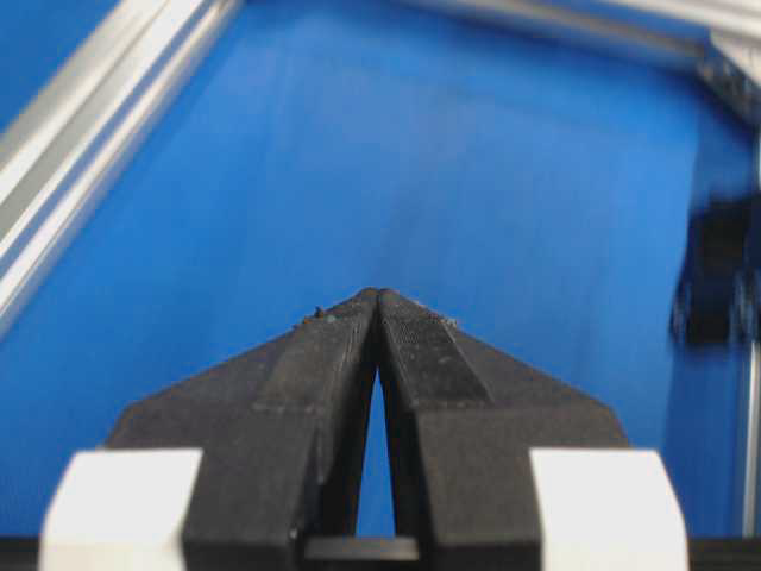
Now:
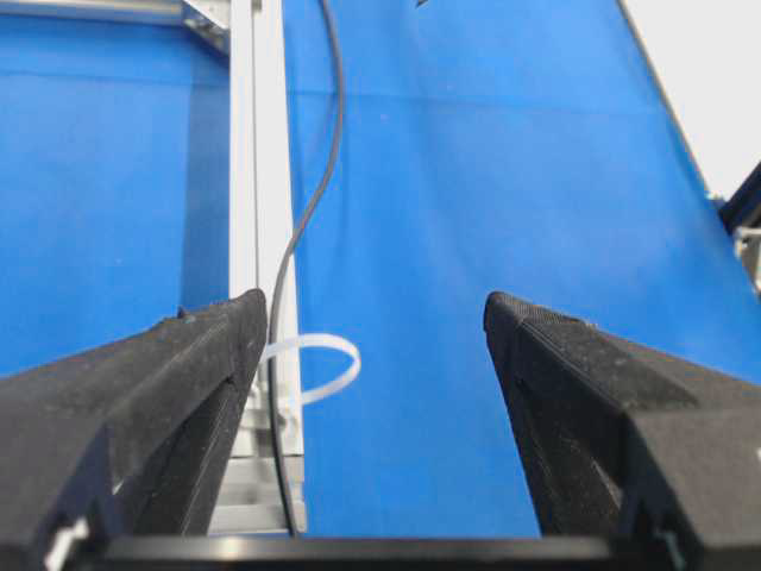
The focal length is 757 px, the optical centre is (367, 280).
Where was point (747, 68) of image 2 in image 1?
out of view
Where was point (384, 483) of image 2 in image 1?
out of view
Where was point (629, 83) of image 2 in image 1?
out of view
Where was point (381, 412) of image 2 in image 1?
out of view
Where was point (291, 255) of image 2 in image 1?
out of view
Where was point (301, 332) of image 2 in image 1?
out of view
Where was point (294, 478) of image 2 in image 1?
out of view
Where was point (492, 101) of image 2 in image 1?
out of view
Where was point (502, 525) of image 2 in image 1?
out of view
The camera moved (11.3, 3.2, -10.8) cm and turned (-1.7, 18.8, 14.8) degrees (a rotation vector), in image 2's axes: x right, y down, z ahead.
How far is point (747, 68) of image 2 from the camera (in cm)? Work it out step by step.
In image 1: out of view, so can't triangulate
Depth by eye ~ 57.4 cm
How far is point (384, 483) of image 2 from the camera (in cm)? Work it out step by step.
In image 1: out of view, so can't triangulate
Depth by eye ~ 32.6 cm
